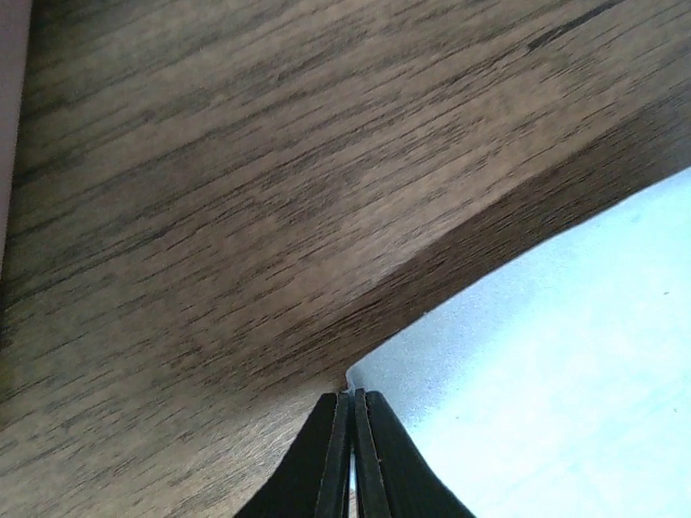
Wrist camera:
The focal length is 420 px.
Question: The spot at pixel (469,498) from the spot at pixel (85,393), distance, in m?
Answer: 0.106

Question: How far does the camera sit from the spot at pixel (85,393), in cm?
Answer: 10.2

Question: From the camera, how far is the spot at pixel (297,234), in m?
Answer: 0.102

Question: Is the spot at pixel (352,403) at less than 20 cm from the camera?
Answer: Yep

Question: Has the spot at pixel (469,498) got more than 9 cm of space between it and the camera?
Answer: Yep

